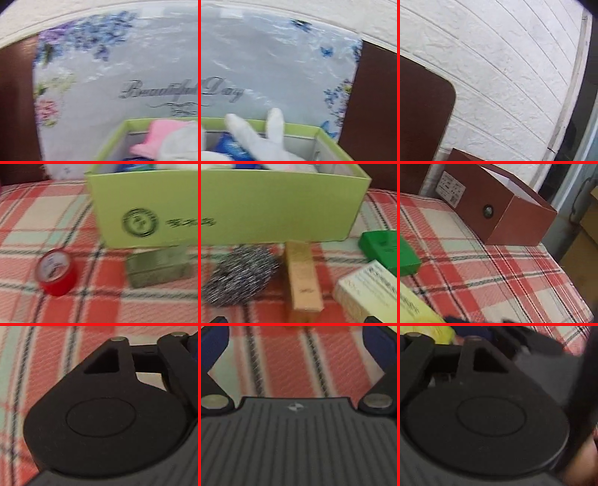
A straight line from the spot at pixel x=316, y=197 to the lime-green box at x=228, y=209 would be 8.7 cm long.
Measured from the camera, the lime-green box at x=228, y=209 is 25.2 cm away.
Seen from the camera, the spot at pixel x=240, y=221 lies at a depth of 26.7 cm.
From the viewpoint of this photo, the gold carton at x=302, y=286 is 22.8 cm away.
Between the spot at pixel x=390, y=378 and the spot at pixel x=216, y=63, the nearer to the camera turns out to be the spot at pixel x=390, y=378.
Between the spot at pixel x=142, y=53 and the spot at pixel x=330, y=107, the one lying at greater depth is the spot at pixel x=330, y=107.
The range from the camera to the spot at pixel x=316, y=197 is 27.0 cm.
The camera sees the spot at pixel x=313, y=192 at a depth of 26.5 cm.
